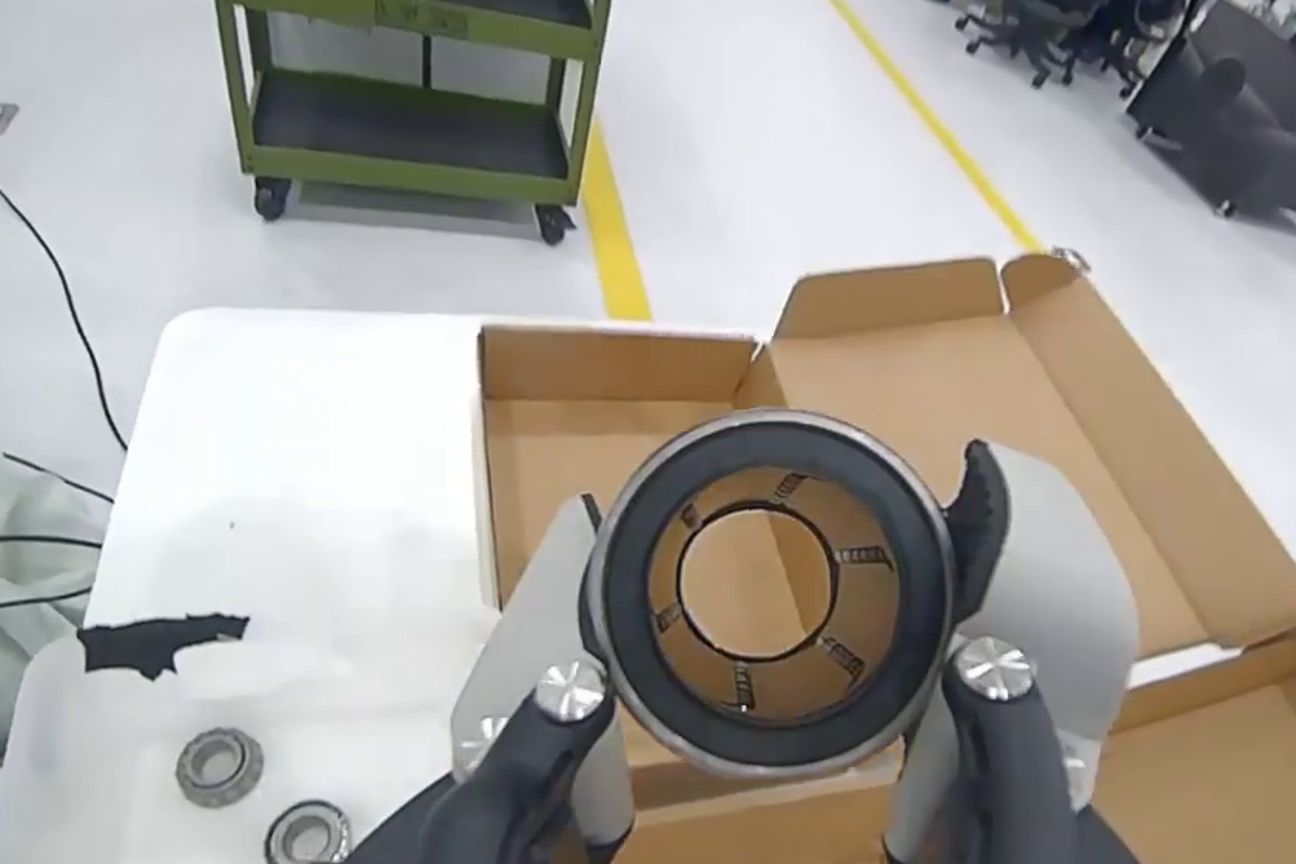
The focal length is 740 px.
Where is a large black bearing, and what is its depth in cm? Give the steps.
Position in the image: (839, 693)
Edges: (584, 592), (953, 592)
Apparent size = 953 - 584 = 369 px
Real size ~ 4.9 cm
Depth = focal length * real size / apparent size = 740 * 4.9 / 369 = 9.8 cm
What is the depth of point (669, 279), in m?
1.72
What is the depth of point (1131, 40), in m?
3.90
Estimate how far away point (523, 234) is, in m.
1.68
